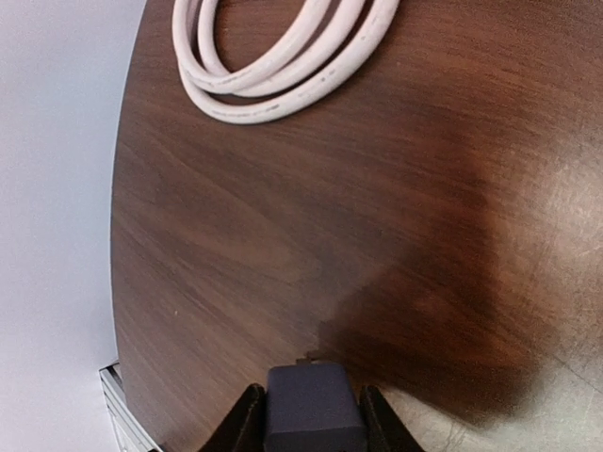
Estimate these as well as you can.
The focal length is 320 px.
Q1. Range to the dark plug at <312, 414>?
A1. around 7.7 centimetres

